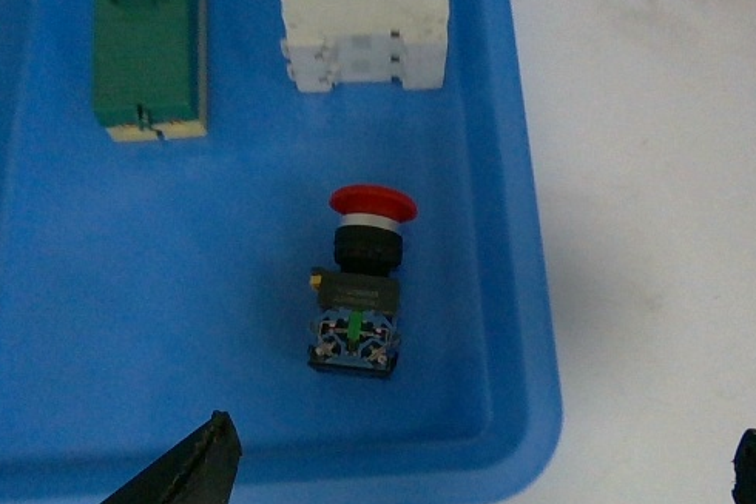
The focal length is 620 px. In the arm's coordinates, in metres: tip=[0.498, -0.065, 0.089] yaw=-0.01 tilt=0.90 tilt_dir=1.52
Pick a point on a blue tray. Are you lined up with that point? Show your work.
Blue tray: at (36, 349)
Where the gripper would land if lowered vertically: (418, 483)
Gap right in the image: about -0.161 m
Gap up in the image: about 0.052 m
Image right, in the arm's axes = (cos(yaw), sin(yaw)) = (cos(-0.01), sin(-0.01)) = (1.000, -0.010)
Image up, in the arm's axes = (-sin(yaw), cos(yaw)) = (0.010, 1.000)
Move = gap right * image right + gap up * image up = -0.161 * (1.000, -0.010) + 0.052 * (0.010, 1.000) = (-0.160, 0.054) m
New position = tip + move = (0.498, -0.065) + (-0.160, 0.054) = (0.338, -0.011) m
Length of the move = sqrt((-0.160)^2 + 0.054^2) = 0.169 m
Lined up (within 0.02 m)? 0.169 >= 0.02, so no
